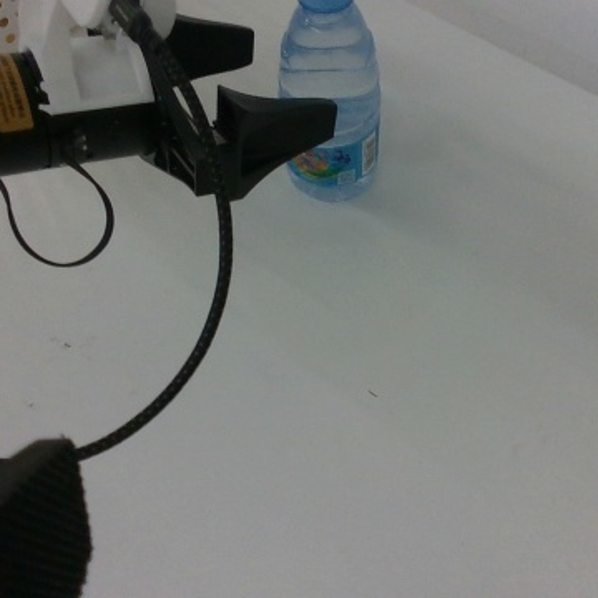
If the hand keeps moving straight where it points, how far until the fingertips are level with the bottle?
a: 233.1 cm b: 126.3 cm c: 68.5 cm d: 37.1 cm
d: 37.1 cm
Gripper needs to face the bottle. What's the shift across and up/down?
a: 0.8 cm left, 4.6 cm up b: 0.8 cm left, 4.6 cm down
a: 0.8 cm left, 4.6 cm up
